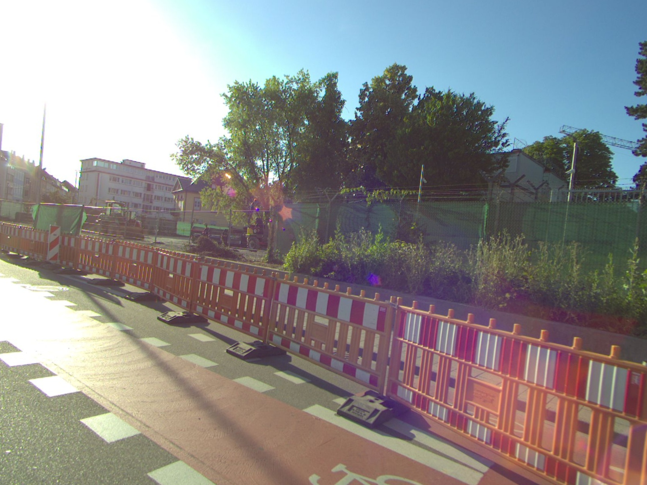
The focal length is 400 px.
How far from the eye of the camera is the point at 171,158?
4282 centimetres

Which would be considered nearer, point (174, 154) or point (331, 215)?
point (331, 215)

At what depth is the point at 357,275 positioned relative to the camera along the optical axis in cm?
908

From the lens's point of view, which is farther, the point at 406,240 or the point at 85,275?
the point at 85,275

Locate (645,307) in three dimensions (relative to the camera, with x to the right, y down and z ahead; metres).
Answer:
(4.89, 0.95, 6.19)

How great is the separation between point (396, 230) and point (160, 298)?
6167mm

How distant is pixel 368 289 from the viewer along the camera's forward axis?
867 cm

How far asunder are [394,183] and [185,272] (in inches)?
942

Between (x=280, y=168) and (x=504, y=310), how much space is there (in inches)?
1761

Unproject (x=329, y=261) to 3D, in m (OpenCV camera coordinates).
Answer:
(0.14, 0.44, 9.69)

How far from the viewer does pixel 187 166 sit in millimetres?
42153

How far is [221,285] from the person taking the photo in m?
6.63

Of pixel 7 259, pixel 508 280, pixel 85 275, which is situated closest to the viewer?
pixel 508 280

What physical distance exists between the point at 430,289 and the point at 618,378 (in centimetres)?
333

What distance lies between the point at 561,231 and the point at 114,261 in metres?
10.5

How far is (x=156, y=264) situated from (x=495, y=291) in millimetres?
6704

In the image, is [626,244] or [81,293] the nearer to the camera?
[626,244]

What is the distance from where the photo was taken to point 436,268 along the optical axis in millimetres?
8358

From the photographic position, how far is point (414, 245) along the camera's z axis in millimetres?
8588

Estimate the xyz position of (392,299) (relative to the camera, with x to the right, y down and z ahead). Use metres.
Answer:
(1.41, 1.12, 8.25)

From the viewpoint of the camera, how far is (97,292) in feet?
28.9

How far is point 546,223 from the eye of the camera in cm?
867

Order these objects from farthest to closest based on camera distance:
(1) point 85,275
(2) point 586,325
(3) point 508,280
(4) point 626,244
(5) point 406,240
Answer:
1. (1) point 85,275
2. (5) point 406,240
3. (4) point 626,244
4. (3) point 508,280
5. (2) point 586,325
